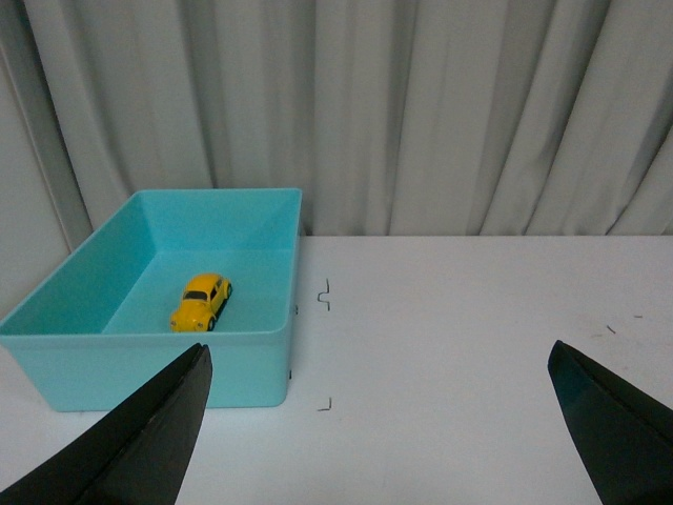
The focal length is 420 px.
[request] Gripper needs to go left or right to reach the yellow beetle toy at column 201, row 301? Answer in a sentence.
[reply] Aligning the TCP with the yellow beetle toy at column 201, row 301 requires a shift to the left.
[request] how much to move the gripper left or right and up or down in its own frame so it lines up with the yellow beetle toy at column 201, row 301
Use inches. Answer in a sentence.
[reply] The sideways and vertical offset from the gripper's axis to the yellow beetle toy at column 201, row 301 is 6.1 inches left and 7.9 inches down.
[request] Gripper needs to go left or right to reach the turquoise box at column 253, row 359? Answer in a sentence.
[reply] Aligning the TCP with the turquoise box at column 253, row 359 requires a shift to the left.
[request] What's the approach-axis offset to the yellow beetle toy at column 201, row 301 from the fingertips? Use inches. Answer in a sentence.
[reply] Depth-wise, along the approach, the yellow beetle toy at column 201, row 301 lies in front of the fingers by 11.7 inches.
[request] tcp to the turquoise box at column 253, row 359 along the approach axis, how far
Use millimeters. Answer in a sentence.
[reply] The forward offset of the turquoise box at column 253, row 359 from the gripper's fingertips along the gripper's pointing direction is 184 millimeters.
